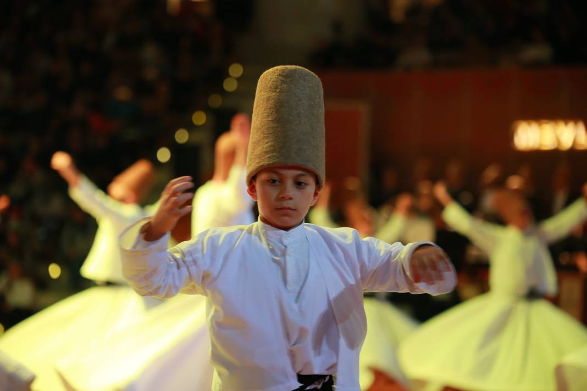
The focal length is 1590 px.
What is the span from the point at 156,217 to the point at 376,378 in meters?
7.54

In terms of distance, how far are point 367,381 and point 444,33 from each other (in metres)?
11.5

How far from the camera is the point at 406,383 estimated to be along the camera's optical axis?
38.5ft

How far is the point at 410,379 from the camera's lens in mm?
11977

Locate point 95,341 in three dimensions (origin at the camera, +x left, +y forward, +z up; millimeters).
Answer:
(1286, 10328, -950)

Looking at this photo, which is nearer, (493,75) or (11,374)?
(11,374)

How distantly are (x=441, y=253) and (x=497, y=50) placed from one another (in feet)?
57.2

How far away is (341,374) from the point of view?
5.10 m

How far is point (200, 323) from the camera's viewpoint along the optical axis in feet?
27.6

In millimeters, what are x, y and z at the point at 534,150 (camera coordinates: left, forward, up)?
(-3302, 21812, 621)

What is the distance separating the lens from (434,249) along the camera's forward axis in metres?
4.98

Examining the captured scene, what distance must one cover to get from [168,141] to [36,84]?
247cm

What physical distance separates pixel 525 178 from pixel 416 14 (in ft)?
14.7

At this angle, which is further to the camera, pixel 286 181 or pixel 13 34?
pixel 13 34

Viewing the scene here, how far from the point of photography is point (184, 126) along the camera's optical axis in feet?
64.8

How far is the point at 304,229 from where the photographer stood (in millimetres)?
5375

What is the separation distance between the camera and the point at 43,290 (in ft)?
49.5

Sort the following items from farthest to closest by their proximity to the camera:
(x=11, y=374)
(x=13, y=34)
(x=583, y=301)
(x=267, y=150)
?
(x=13, y=34)
(x=583, y=301)
(x=11, y=374)
(x=267, y=150)

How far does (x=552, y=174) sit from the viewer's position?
21750 millimetres

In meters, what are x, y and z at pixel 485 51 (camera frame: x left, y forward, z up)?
(-2.69, 22.30, 2.01)

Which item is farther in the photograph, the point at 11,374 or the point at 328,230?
the point at 11,374

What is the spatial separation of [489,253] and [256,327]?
7.69m

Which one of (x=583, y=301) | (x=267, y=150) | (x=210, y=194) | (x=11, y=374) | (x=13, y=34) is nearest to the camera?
(x=267, y=150)
